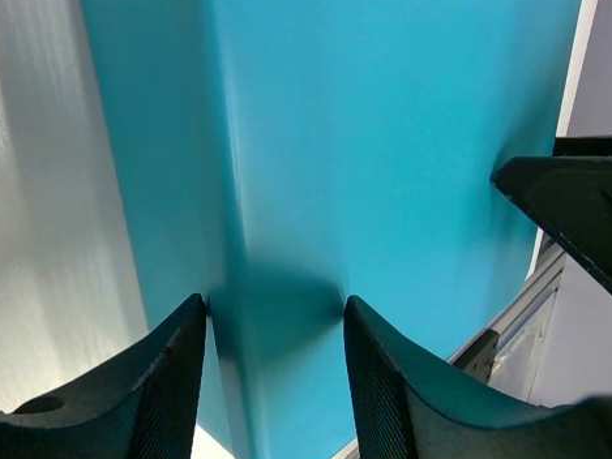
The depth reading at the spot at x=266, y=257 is 12.6 cm.
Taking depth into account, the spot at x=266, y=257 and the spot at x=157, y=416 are 4.9 cm apart.
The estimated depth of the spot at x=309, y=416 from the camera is 15.5 cm.
